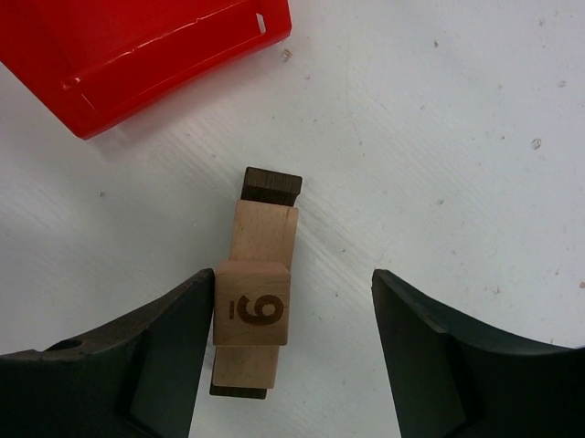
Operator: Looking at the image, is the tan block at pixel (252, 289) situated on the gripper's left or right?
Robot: Relative to the end effector, the tan block at pixel (252, 289) falls on the left.
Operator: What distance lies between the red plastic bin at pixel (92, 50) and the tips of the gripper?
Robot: The gap from the gripper tips to the red plastic bin at pixel (92, 50) is around 15.0 cm.
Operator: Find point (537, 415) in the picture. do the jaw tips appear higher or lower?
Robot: In the picture, the jaw tips appear higher than point (537, 415).
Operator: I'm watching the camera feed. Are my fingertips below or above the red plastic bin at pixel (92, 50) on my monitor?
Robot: In the photo, the fingertips are below the red plastic bin at pixel (92, 50).
